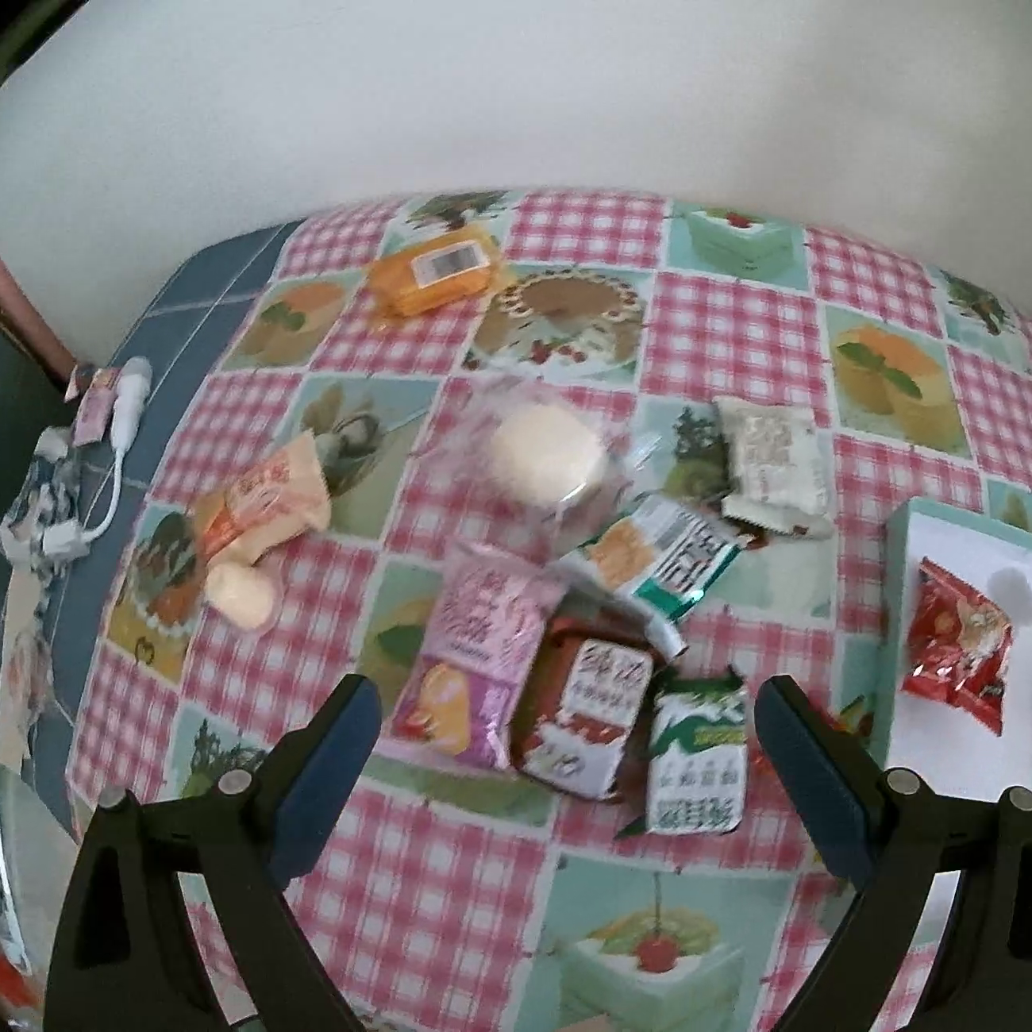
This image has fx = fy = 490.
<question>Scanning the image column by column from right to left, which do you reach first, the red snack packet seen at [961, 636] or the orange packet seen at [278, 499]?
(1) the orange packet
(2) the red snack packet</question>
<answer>2</answer>
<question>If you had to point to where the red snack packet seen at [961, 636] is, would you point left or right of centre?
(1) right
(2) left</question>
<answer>1</answer>
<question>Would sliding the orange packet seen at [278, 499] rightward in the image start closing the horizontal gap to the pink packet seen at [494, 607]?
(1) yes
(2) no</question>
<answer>1</answer>
